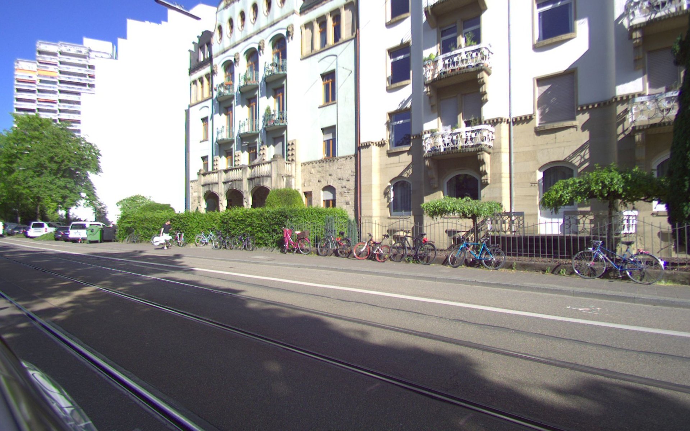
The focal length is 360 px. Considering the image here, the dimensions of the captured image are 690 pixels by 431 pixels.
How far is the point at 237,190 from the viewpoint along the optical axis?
25322 mm

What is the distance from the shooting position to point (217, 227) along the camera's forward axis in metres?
23.0

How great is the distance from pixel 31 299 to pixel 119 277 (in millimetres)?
3059

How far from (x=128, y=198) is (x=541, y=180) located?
144ft

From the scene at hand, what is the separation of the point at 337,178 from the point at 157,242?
36.0 ft

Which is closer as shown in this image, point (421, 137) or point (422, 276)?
point (422, 276)

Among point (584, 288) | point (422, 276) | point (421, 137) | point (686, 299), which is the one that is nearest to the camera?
point (686, 299)

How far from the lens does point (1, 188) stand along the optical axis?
52.9 metres

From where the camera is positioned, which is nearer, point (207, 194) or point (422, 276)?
point (422, 276)

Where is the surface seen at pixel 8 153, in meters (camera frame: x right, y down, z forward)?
(-40.77, -7.31, 44.19)

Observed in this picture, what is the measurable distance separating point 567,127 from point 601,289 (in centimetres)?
935

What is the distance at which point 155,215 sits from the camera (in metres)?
25.5

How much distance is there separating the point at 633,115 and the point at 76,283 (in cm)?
1802

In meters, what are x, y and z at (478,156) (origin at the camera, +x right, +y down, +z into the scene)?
(6.31, -2.55, 16.34)

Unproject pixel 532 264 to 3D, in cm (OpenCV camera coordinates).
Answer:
(525, 132, 974)

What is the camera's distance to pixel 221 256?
16.0m

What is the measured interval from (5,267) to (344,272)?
12.5 meters

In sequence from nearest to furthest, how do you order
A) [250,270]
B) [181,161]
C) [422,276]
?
[422,276] → [250,270] → [181,161]

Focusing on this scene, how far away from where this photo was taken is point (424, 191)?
18034 millimetres

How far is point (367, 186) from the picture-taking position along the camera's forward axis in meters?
20.4

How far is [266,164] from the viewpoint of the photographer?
2334 centimetres

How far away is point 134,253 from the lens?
20.2 meters

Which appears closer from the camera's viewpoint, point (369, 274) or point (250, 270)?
point (369, 274)
